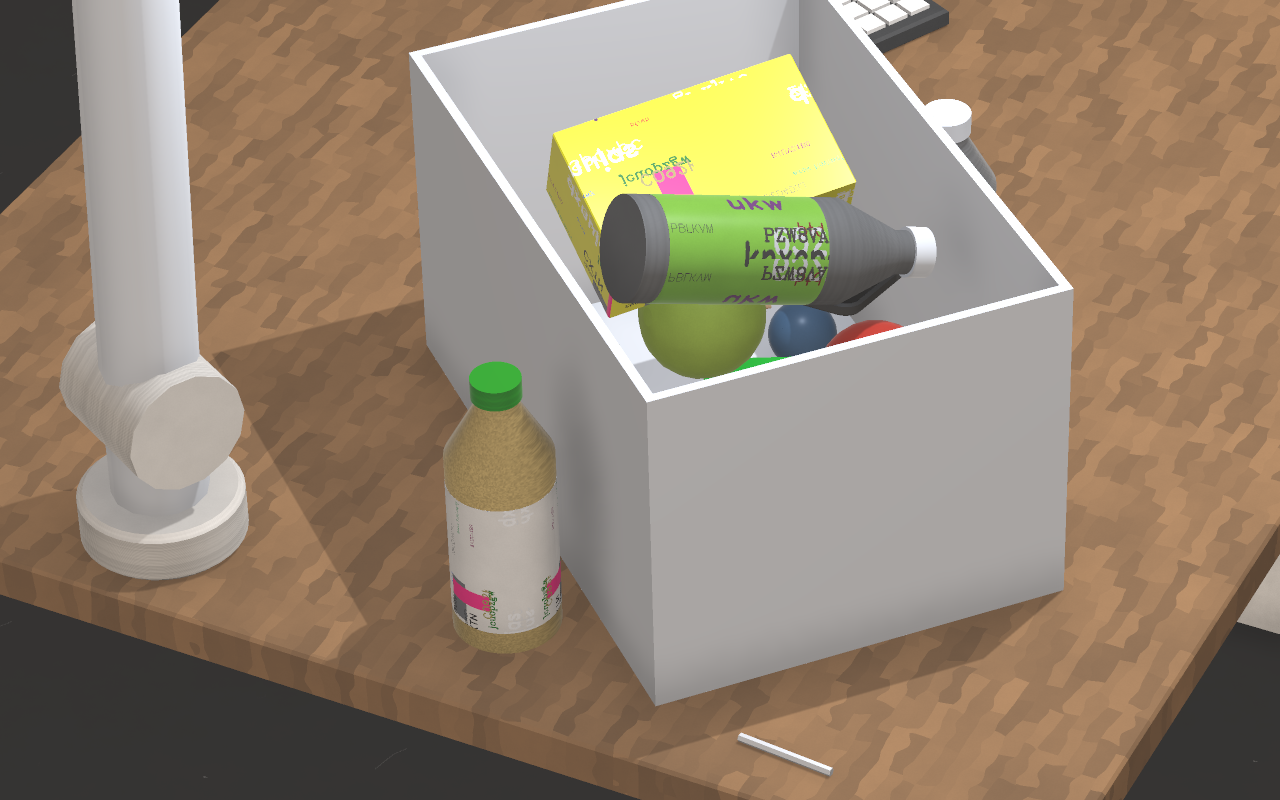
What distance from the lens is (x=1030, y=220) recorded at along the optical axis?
335.2 cm

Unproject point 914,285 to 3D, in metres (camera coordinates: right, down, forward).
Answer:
(0.167, -0.069, 3.145)

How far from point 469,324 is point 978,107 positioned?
1.551 ft

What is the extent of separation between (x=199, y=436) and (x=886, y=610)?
41.5cm

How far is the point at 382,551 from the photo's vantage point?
309.8 cm

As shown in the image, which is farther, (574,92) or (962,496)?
(574,92)

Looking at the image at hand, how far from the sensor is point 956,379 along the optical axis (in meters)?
2.925

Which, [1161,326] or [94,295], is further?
[1161,326]

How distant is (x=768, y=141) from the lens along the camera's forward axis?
305.2 cm

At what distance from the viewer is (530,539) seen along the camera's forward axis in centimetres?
297.4

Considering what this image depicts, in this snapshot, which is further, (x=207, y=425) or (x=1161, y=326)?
(x=1161, y=326)

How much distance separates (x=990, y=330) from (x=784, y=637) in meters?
0.222

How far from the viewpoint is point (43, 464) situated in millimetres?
3173

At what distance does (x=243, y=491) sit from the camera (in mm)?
3096

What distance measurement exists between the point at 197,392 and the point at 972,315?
461 millimetres

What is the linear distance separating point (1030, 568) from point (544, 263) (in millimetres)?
341

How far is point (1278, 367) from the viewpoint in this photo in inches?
126.81

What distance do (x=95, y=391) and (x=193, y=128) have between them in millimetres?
461

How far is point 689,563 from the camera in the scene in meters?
2.926

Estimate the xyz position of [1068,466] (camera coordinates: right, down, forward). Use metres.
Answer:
(0.260, 0.040, 3.147)

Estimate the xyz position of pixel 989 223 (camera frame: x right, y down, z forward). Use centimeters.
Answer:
(20.2, -10.2, 300.1)
